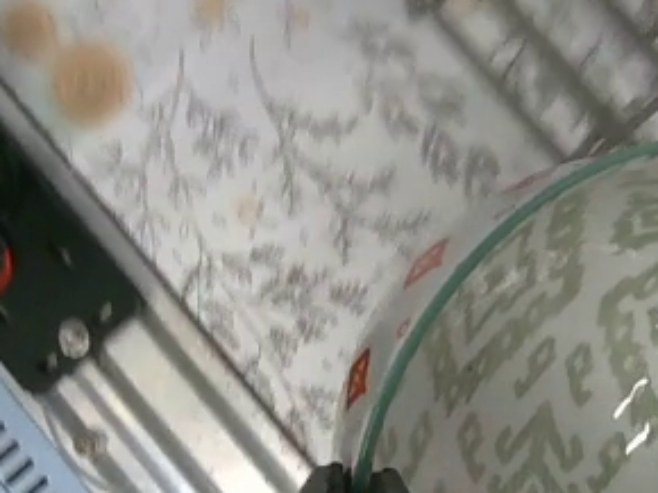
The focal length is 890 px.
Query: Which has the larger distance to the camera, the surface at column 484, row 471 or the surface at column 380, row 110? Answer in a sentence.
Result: In terms of distance to the camera, between the surface at column 484, row 471 and the surface at column 380, row 110 the larger belongs to the surface at column 380, row 110.
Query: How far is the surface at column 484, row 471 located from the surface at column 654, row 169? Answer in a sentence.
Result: A straight line from the surface at column 484, row 471 to the surface at column 654, row 169 would be 7.6 centimeters long.
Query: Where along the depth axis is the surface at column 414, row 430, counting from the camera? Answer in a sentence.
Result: From the lens, the surface at column 414, row 430 is about 17.9 centimeters away.
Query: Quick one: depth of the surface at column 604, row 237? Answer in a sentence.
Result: The camera is separated from the surface at column 604, row 237 by 18.9 centimeters.
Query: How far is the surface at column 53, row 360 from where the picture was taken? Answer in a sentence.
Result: In this image, the depth of the surface at column 53, row 360 is roughly 41.3 centimeters.
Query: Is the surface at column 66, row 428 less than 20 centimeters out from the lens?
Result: no
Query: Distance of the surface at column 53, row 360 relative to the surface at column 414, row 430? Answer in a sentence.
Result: Between the surface at column 414, row 430 and the surface at column 53, row 360, the distance is 27.6 centimeters.
